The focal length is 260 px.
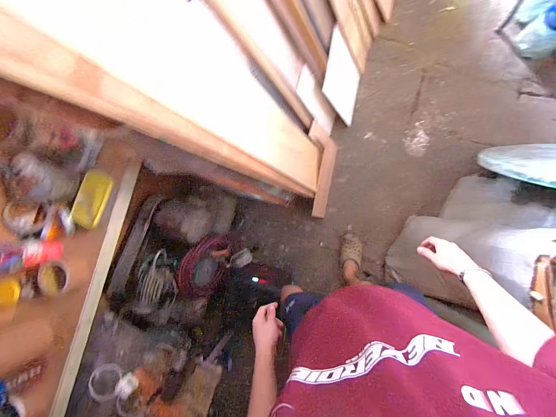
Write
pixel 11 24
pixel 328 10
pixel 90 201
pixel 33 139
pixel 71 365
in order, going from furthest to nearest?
1. pixel 328 10
2. pixel 71 365
3. pixel 90 201
4. pixel 33 139
5. pixel 11 24

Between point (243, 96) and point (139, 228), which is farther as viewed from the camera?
point (139, 228)

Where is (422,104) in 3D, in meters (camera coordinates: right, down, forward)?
(0.785, -0.562, 1.412)

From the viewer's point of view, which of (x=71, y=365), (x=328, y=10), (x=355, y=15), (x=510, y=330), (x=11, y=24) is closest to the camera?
(x=11, y=24)

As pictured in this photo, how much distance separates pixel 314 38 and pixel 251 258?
1.014 meters

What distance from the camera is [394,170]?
1409 mm

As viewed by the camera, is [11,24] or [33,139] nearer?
[11,24]

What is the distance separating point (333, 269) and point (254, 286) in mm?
423

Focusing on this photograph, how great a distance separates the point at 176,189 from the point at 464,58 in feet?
5.226

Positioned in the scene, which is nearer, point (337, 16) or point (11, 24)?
point (11, 24)

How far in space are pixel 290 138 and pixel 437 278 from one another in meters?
0.947

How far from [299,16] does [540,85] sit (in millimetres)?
1348

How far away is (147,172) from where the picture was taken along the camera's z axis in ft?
3.297

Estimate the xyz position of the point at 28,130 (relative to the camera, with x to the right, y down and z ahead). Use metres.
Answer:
(-0.553, -0.173, 0.577)

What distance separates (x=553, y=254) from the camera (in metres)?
0.711

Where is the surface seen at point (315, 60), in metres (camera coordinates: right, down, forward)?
(0.153, -0.604, 1.063)

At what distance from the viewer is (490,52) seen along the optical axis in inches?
51.85

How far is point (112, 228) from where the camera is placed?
2.419ft

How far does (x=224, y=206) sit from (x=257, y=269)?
372mm

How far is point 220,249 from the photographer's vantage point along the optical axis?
4.119 feet

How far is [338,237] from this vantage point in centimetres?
139.4

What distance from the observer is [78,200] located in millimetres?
671

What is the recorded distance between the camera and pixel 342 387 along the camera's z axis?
1.112 feet
